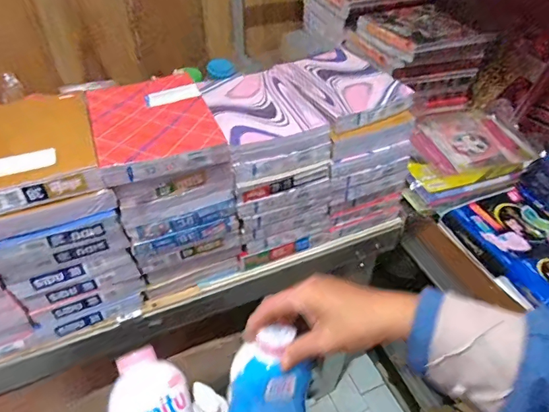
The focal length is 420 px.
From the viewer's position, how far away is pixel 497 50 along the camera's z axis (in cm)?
95.1

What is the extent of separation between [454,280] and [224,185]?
474mm

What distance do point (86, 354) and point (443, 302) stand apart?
1152 mm

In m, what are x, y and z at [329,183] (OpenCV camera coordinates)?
(0.090, -0.037, 0.689)

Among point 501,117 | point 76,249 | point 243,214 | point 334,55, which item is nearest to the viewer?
point 76,249

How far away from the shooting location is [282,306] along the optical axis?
39.6cm

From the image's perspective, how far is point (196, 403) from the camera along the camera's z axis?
2.224ft

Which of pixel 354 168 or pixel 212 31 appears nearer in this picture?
pixel 354 168

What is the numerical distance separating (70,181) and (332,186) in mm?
392

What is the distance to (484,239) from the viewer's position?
729 millimetres

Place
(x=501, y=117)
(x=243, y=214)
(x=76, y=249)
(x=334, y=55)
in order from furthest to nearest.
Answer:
(x=501, y=117)
(x=334, y=55)
(x=243, y=214)
(x=76, y=249)

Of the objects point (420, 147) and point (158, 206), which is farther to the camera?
point (420, 147)

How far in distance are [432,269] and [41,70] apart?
99.2 centimetres

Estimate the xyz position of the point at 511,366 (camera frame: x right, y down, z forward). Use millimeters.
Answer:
(178, 121, 319)

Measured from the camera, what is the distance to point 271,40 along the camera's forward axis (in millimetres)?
1148

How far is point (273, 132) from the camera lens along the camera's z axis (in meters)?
0.61

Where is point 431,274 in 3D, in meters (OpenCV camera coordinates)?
(0.312, 0.137, 0.839)

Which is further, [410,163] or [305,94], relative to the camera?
[410,163]

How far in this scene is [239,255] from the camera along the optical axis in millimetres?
727

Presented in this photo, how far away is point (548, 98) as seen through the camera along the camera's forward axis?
95.7cm

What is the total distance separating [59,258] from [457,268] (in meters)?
0.66

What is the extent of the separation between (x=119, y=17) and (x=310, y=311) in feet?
3.12

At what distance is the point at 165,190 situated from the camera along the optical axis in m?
0.57
